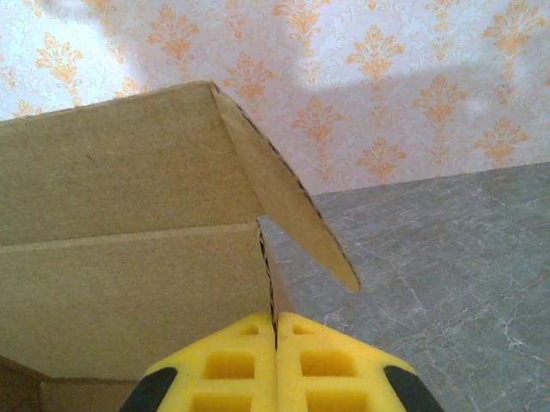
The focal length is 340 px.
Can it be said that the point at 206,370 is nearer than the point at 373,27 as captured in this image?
Yes

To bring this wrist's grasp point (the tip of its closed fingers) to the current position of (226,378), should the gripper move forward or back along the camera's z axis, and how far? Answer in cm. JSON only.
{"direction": "back", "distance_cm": 2.2}

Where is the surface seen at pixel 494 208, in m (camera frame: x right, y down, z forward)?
(0.227, 0.005, 0.349)

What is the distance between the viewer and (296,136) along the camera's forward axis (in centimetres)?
41.6

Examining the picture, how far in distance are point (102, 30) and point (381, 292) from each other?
39.9cm

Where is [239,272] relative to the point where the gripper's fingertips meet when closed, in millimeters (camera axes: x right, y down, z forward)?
(-13, -14, 11)

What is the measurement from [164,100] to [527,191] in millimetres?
419

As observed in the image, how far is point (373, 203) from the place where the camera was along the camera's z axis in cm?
40.2

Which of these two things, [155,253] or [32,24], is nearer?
[155,253]

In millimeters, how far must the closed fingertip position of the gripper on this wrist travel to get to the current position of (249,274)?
19

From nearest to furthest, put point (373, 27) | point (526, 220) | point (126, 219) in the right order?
1. point (126, 219)
2. point (526, 220)
3. point (373, 27)

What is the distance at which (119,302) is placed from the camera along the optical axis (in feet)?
0.41

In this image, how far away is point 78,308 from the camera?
134 millimetres

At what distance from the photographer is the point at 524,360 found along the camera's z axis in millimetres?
208

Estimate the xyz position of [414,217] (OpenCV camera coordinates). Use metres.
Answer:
(0.147, 0.016, 0.361)

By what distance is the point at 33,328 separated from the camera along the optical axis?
0.503ft

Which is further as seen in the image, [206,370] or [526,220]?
[526,220]

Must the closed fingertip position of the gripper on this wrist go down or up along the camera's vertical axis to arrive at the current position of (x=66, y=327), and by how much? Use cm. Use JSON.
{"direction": "down", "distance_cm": 2.0}

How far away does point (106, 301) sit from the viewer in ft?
0.42

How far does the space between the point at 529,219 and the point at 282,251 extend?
0.24m

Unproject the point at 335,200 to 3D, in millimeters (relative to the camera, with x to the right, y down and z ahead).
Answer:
(72, -4, 425)

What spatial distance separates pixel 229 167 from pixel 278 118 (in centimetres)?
34.5

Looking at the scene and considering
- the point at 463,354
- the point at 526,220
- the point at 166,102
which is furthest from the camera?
the point at 526,220

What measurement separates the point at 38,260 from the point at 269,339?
8.7 cm

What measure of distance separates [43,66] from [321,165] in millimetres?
355

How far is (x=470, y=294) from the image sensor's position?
259 mm

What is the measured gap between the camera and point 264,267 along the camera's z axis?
100mm
